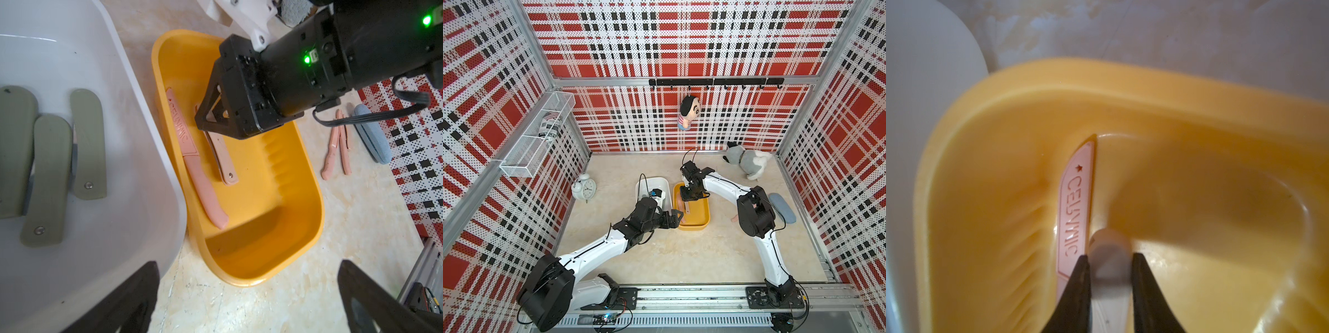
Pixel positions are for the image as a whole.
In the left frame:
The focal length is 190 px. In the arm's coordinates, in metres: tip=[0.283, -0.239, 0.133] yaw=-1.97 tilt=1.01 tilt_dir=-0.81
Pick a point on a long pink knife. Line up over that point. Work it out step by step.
Long pink knife: at (198, 175)
Going straight down, the gripper lands at: (204, 265)
Offset right in the image ≈ 0.004 m
Offset up in the image ≈ 0.085 m
Image right, in the arm's axes = (cos(yaw), sin(yaw)) = (cos(-1.97), sin(-1.97)) = (-0.389, -0.921)
Image up, in the arm's axes = (-sin(yaw), cos(yaw)) = (0.921, -0.389)
Move = offset right × image right + offset up × image up = 0.004 × (-0.389, -0.921) + 0.085 × (0.921, -0.389) = (0.077, -0.037) m
Target = tip + move = (0.283, -0.239) + (0.077, -0.037) = (0.360, -0.276) m
Distance to move = √(0.077² + (-0.037)²) = 0.085 m
Lined up before moving (within 0.02 m)? 0.085 ≥ 0.02, so no
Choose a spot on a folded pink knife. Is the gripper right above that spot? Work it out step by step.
Folded pink knife: at (226, 161)
Going straight down, the gripper lands at: (204, 265)
Offset right in the image ≈ 0.033 m
Offset up in the image ≈ 0.104 m
Image right, in the arm's axes = (cos(yaw), sin(yaw)) = (cos(-1.97), sin(-1.97)) = (-0.389, -0.921)
Image up, in the arm's axes = (-sin(yaw), cos(yaw)) = (0.921, -0.389)
Move = offset right × image right + offset up × image up = 0.033 × (-0.389, -0.921) + 0.104 × (0.921, -0.389) = (0.083, -0.071) m
Target = tip + move = (0.283, -0.239) + (0.083, -0.071) = (0.366, -0.310) m
Distance to move = √(0.083² + (-0.071)²) = 0.109 m
Lined up (within 0.02 m)? 0.109 ≥ 0.02, so no
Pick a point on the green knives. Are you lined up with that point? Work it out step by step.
Green knives: at (48, 178)
Going straight down, the gripper lands at: (204, 265)
Offset right in the image ≈ -0.116 m
Offset up in the image ≈ 0.059 m
Image right, in the arm's axes = (cos(yaw), sin(yaw)) = (cos(-1.97), sin(-1.97)) = (-0.389, -0.921)
Image up, in the arm's axes = (-sin(yaw), cos(yaw)) = (0.921, -0.389)
Move = offset right × image right + offset up × image up = -0.116 × (-0.389, -0.921) + 0.059 × (0.921, -0.389) = (0.099, 0.084) m
Target = tip + move = (0.283, -0.239) + (0.099, 0.084) = (0.382, -0.155) m
Distance to move = √(0.099² + 0.084²) = 0.130 m
Lined up (within 0.02 m)? 0.130 ≥ 0.02, so no
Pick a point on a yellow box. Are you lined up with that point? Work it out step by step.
Yellow box: at (267, 230)
Going straight down, the gripper lands at: (204, 265)
Offset right in the image ≈ 0.107 m
Offset up in the image ≈ 0.034 m
Image right, in the arm's axes = (cos(yaw), sin(yaw)) = (cos(-1.97), sin(-1.97)) = (-0.389, -0.921)
Image up, in the arm's axes = (-sin(yaw), cos(yaw)) = (0.921, -0.389)
Move = offset right × image right + offset up × image up = 0.107 × (-0.389, -0.921) + 0.034 × (0.921, -0.389) = (-0.010, -0.112) m
Target = tip + move = (0.283, -0.239) + (-0.010, -0.112) = (0.273, -0.351) m
Distance to move = √((-0.010)² + (-0.112)²) = 0.112 m
Lined up (within 0.02 m)? 0.112 ≥ 0.02, so no
